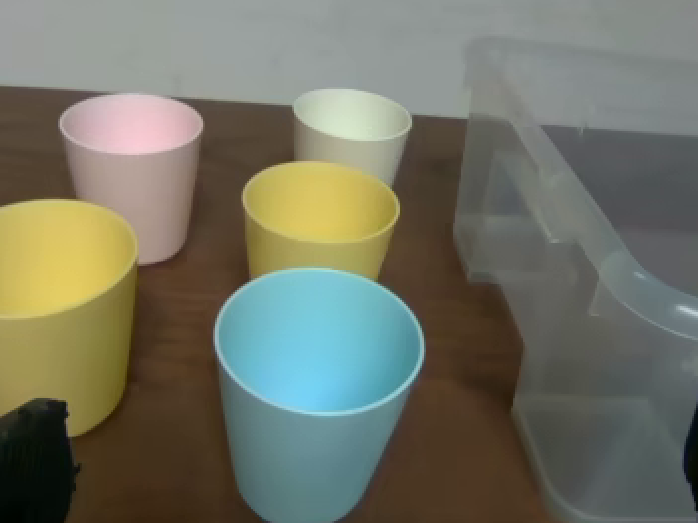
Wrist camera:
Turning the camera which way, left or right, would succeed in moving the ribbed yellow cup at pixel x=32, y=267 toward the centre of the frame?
left
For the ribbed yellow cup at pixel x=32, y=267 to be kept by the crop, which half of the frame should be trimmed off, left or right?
right
